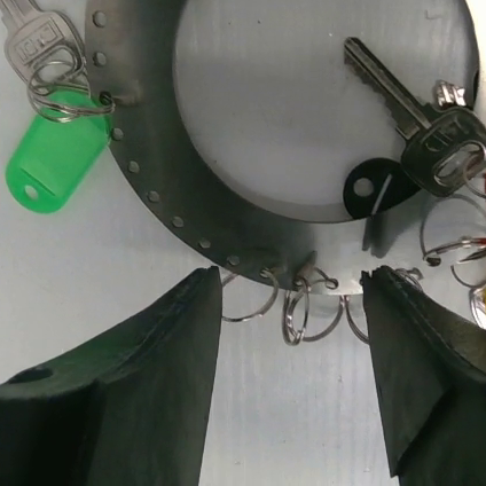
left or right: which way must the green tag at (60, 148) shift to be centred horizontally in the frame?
right
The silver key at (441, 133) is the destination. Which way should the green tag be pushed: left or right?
right
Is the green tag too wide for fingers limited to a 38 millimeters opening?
No
